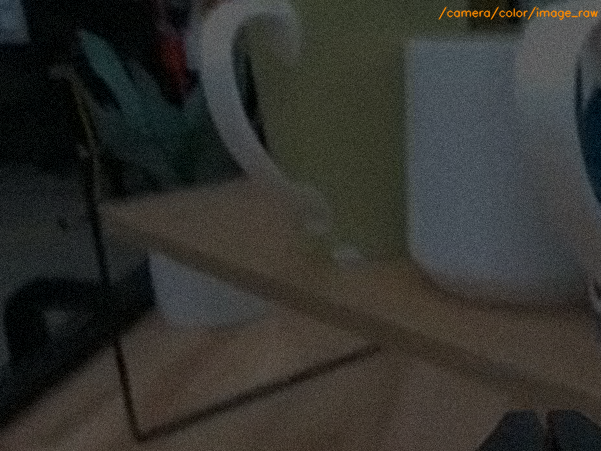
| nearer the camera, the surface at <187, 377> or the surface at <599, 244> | the surface at <599, 244> |
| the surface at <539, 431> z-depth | 9 cm |
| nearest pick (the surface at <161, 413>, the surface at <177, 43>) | the surface at <161, 413> |
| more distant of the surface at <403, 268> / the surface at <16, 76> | the surface at <16, 76> |
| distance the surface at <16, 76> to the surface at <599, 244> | 569 cm |
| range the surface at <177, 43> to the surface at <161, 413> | 437 cm |
